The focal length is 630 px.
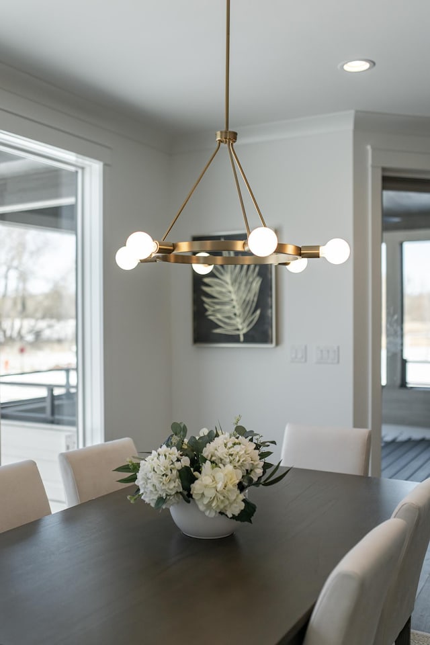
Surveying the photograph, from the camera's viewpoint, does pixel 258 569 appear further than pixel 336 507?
No

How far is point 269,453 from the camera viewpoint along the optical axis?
1942 mm

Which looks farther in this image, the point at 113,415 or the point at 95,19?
the point at 113,415

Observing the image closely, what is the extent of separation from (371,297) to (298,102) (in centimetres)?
123

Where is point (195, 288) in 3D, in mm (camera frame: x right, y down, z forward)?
(-133, -227, 4223)

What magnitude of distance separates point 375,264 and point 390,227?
1.13 ft

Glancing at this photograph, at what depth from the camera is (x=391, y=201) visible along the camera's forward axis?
4055 millimetres

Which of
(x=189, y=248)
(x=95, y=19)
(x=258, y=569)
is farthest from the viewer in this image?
(x=95, y=19)

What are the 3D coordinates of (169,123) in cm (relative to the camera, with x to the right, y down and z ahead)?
(-28, -124, 393)

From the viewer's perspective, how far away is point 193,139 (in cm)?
419

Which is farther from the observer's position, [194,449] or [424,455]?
[424,455]

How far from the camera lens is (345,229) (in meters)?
3.79

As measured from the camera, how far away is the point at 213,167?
420 cm

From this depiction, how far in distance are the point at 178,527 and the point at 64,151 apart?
88.0 inches

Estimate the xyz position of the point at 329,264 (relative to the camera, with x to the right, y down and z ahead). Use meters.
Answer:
(0.69, -0.35, 3.80)

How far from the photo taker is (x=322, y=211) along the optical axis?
384 centimetres

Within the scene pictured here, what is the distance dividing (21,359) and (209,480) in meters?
1.81

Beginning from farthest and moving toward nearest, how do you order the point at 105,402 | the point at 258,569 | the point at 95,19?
the point at 105,402 > the point at 95,19 > the point at 258,569

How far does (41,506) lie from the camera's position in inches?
88.9

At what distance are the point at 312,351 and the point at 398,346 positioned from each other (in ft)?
1.92

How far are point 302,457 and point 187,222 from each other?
6.40 ft

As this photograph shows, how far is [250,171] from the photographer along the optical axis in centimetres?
407

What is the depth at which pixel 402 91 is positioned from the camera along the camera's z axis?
131 inches
